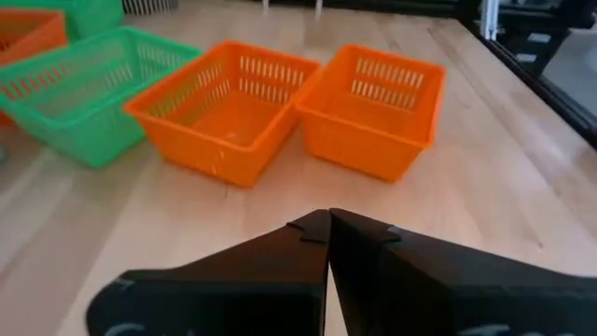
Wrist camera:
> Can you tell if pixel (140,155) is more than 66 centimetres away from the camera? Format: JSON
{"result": false}
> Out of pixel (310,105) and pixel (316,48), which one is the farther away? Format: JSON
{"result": "pixel (316,48)"}
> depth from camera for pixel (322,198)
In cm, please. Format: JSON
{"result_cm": 25.8}
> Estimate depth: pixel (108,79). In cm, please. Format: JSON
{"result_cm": 32.1}
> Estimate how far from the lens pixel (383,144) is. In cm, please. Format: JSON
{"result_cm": 24.2}
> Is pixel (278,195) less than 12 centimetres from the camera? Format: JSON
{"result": false}
